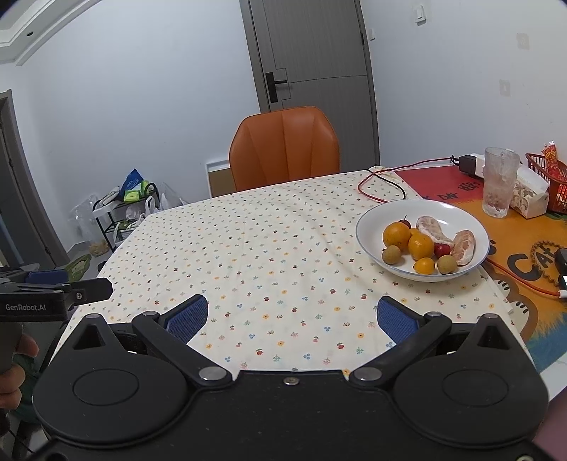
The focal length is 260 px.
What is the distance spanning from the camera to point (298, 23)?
1.500 m

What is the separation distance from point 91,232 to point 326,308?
2702 millimetres

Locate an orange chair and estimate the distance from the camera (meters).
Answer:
(284, 149), 1.164 meters

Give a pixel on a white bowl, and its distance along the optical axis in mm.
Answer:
(365,234), 396 mm

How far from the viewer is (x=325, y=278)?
0.368 meters

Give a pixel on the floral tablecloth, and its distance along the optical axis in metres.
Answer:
[269,255], 0.439 metres

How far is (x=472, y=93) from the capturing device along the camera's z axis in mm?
757

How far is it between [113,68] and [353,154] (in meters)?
2.187

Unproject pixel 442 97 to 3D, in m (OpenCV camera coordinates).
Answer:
(0.710, -0.644, 0.980)

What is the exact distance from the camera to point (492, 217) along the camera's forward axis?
1.370 feet

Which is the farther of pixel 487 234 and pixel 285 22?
pixel 285 22

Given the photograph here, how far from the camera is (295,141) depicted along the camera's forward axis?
113.3 cm

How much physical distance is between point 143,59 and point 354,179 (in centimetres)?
200.4

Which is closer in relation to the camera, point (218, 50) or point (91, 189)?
point (218, 50)

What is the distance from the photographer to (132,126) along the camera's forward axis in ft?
5.813

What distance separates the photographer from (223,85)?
172.2 cm

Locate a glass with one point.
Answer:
(499, 186)

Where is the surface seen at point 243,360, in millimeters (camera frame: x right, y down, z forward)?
(-54, 142, 271)

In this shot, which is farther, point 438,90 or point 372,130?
point 372,130

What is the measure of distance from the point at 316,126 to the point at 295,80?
3.134 feet

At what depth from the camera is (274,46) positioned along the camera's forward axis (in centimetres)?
158.7
